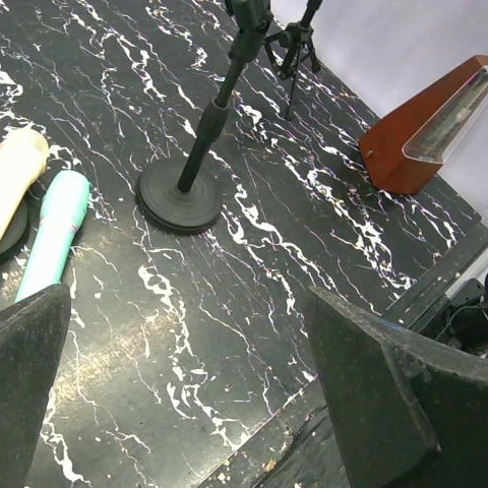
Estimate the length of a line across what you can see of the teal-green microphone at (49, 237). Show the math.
Physical size ≈ 3.4 cm
Edges: (36, 234), (71, 244)
Apparent size = √((71 − 36)² + (244 − 234)²) = 36 px
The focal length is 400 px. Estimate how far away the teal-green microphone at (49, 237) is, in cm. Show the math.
Distance = focal length × physical size ÷ apparent size = 400 × 3.4 ÷ 36 = 37.8 cm
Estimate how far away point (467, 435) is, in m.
0.063
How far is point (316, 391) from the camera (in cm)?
42.6
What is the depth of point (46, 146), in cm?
42.1
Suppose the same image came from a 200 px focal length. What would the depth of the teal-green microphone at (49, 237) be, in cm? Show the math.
Distance = focal length × physical size ÷ apparent size = 200 × 3.4 ÷ 36 = 18.9 cm
